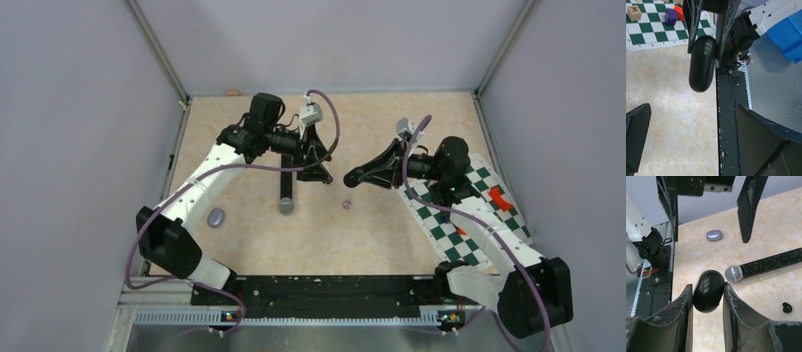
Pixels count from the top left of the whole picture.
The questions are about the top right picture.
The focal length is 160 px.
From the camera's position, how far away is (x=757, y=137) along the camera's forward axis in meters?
0.102

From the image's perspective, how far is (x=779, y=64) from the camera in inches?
28.36

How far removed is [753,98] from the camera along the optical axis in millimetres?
574

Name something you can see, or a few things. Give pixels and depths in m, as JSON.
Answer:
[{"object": "blue bin", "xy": [796, 35], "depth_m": 0.672}, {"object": "green chequered mat", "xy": [655, 27], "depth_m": 0.476}]

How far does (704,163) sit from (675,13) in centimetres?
45.7

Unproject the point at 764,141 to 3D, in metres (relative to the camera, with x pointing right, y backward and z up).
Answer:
(0.028, -0.093, -0.030)

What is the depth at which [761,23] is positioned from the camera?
0.443 metres

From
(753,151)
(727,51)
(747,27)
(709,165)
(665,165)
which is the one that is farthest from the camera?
(727,51)

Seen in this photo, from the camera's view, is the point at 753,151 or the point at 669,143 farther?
the point at 669,143

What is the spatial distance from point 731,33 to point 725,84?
162mm

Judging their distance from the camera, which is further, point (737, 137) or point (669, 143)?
point (737, 137)

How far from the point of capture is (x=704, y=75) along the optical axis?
0.570ft

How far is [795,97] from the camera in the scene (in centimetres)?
69.1

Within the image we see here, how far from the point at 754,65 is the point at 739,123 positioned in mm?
533

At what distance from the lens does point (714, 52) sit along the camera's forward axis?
17.5 centimetres

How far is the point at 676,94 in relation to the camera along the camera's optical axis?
0.437m

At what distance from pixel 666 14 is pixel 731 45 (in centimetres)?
23.3

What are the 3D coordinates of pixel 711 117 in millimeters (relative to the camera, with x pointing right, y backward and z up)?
(-8, -469, -88)
